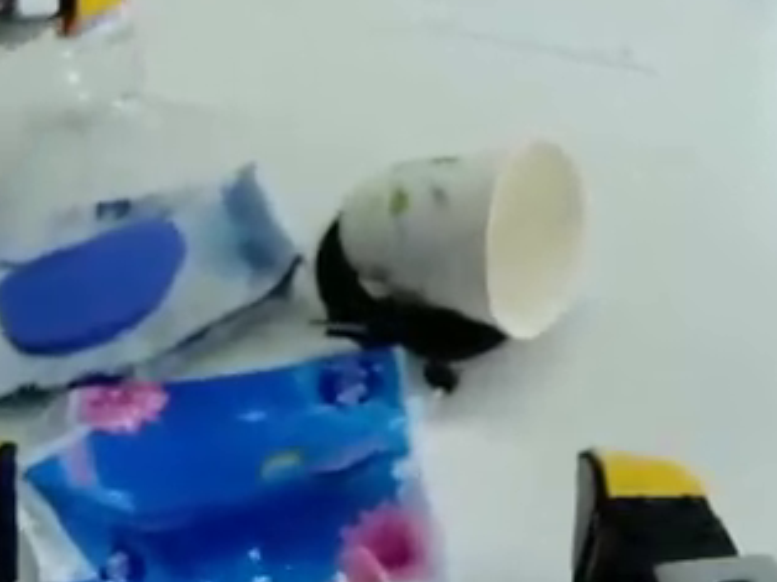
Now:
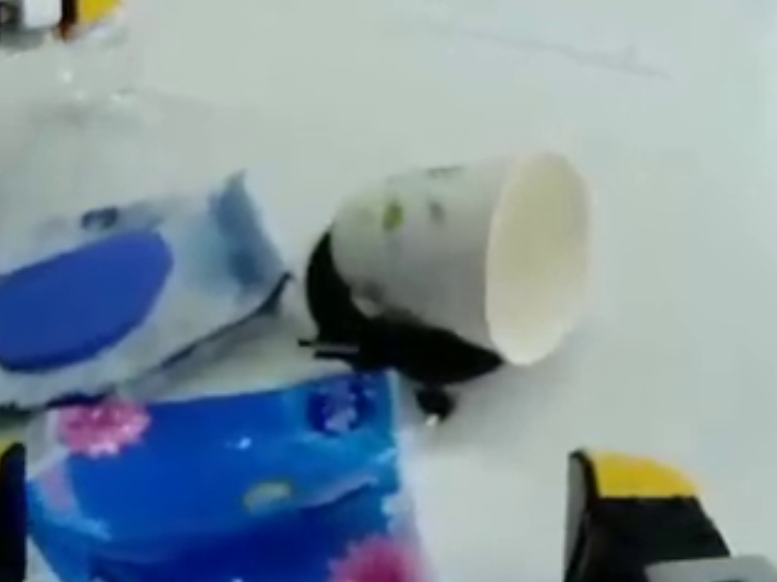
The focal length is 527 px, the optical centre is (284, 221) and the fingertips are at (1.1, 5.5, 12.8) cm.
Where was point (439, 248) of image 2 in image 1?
[442, 231]
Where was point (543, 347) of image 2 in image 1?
[541, 324]
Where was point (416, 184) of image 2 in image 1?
[421, 171]
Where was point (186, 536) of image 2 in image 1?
[204, 505]
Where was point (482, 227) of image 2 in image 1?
[482, 211]
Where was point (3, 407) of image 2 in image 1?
[24, 388]
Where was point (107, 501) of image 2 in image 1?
[127, 474]
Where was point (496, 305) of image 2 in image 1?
[496, 285]
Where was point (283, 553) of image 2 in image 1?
[297, 520]
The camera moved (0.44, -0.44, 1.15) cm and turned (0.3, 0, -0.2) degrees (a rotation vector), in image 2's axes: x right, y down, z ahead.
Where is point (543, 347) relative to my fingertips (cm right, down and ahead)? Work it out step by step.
Match in image 1: (541, 324)
Lens distortion: too large to triangulate
Estimated depth ≈ 15.6 cm
Right of the camera ≈ 8.6 cm
Down from the camera ≈ 4.2 cm
Offset = (right, down, depth) - fingertips = (8.6, 4.2, 15.6) - (1.1, 5.5, 12.8) = (7.5, -1.3, 2.8) cm
Between the fingers? no
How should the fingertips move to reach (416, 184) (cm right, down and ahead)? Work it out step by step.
Match in image 1: (421, 171)
Lens distortion: small
Corrected for the turn = (421, 171) rotated by (-0.3, 0, 0.2) degrees = (421, 174)
Disparity in y = 174 - 184 = -10 px
Pixels from centre = 174 - 221 = -47 px
Depth = (focal length · move down - pixels from centre · move ahead) / disparity = (527 · (-0.44) - (-47) · 1.15) / (-10) = (-231.88 - (-54.05)) / (-10) = -177.83 / (-10) = 17.8 cm
Right of the camera ≈ 4.6 cm
Down from the camera ≈ -1.3 cm
Offset = (right, down, depth) - fingertips = (4.6, -1.3, 17.8) - (1.1, 5.5, 12.8) = (3.5, -6.8, 5.0) cm
Between the fingers? no
